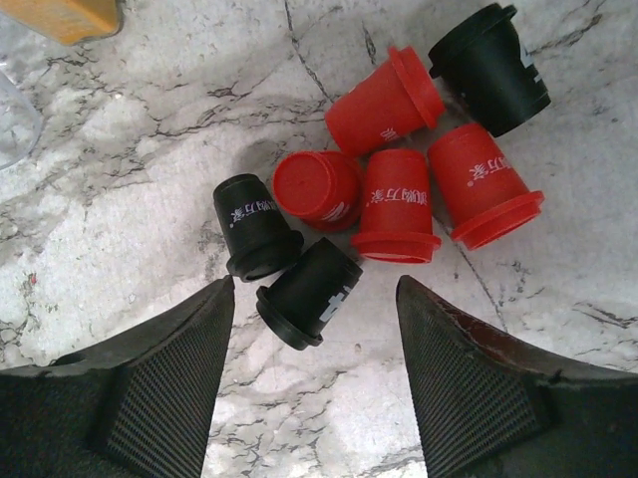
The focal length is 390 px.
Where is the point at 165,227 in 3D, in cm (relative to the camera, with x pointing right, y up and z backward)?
(-8.4, 0.7, -21.1)

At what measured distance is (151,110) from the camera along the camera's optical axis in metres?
0.212

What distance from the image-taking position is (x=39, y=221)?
0.233 meters

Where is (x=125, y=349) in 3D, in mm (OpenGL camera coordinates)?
(-40, -22, -79)

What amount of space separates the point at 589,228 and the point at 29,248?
29.9cm

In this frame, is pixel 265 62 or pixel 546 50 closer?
pixel 546 50

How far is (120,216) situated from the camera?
218 mm

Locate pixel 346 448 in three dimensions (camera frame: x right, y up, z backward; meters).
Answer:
(0.012, -0.101, -0.189)

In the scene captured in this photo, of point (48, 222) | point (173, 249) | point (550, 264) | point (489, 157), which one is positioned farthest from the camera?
point (48, 222)

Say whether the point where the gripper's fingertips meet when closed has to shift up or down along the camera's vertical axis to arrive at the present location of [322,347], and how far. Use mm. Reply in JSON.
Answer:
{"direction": "down", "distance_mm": 34}

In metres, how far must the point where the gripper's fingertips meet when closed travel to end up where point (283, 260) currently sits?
0.026

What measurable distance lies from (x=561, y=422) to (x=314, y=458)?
167 mm

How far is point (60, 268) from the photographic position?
0.230 meters

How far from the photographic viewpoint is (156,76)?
8.28 inches

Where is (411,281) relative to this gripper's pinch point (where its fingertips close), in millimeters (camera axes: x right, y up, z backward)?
(37, 4, 14)

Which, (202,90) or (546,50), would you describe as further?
(202,90)

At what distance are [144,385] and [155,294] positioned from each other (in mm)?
154

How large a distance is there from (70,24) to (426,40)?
179 millimetres

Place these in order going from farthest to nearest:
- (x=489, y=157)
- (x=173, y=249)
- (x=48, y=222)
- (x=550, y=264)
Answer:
1. (x=48, y=222)
2. (x=173, y=249)
3. (x=550, y=264)
4. (x=489, y=157)

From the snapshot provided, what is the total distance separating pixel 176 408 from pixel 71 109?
211 millimetres

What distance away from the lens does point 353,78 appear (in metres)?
0.183

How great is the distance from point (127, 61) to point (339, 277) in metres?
0.170

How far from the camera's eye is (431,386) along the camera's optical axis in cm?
10.3

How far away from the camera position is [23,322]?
23.8cm

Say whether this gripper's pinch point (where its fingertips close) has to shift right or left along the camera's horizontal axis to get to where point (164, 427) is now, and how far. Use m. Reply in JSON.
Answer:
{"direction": "left", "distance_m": 0.027}

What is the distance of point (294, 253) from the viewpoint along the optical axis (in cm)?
17.1

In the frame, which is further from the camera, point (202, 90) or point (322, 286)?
point (202, 90)
